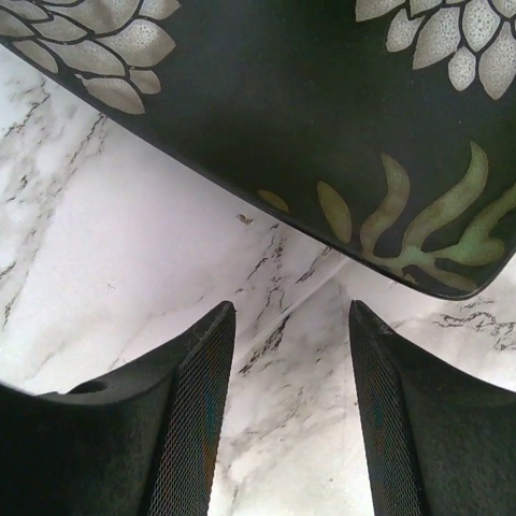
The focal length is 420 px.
distance from fingertips to the thin pale strip at pixel (313,287): 0.015 metres
fingertips → the dark flower-patterned tray at pixel (306,117): 0.067 metres
